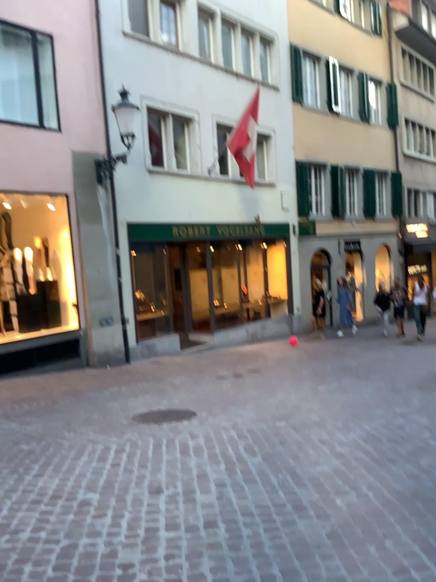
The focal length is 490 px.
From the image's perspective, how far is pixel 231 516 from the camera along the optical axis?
275cm

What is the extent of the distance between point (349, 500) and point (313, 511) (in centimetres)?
27

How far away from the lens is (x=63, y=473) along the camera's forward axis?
3.51 metres

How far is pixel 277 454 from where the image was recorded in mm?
3752

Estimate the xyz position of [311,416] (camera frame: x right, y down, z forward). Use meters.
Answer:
(0.92, 1.29, 4.76)

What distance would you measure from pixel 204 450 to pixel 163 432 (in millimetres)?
653

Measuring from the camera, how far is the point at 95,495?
3.10m

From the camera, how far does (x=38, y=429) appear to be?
4.61m

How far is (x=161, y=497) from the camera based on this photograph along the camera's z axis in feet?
9.94

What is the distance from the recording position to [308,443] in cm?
400

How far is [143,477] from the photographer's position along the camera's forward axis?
3.38 metres

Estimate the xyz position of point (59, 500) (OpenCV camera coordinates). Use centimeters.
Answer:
(-99, 135, 305)

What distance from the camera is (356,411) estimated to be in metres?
4.81

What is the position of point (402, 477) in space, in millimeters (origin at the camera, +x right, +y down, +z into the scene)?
(1222, 1273, 3211)
